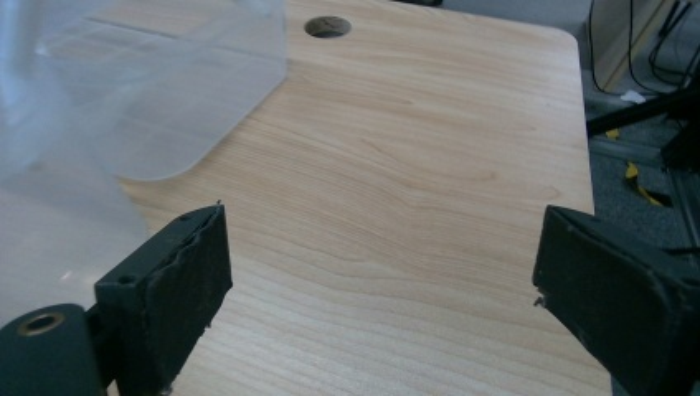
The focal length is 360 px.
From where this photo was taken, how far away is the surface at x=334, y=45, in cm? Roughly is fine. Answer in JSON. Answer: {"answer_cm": 35}
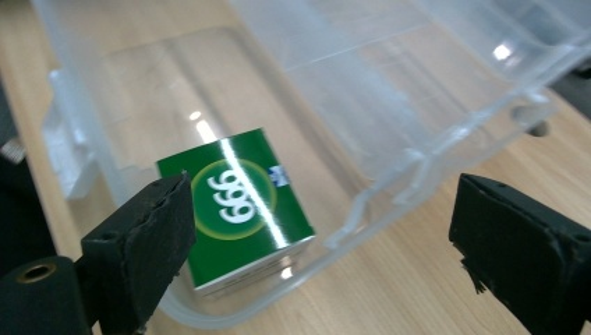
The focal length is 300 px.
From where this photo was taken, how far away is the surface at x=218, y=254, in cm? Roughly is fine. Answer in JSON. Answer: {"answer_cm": 19}
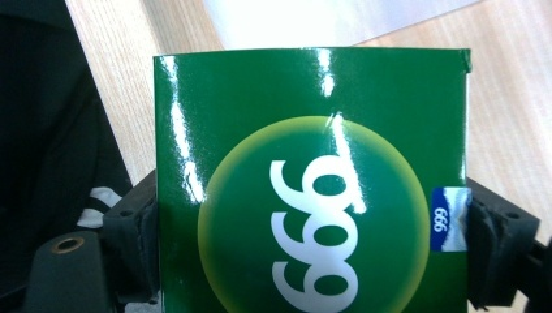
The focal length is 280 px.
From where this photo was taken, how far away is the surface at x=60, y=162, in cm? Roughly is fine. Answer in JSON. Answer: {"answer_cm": 22}
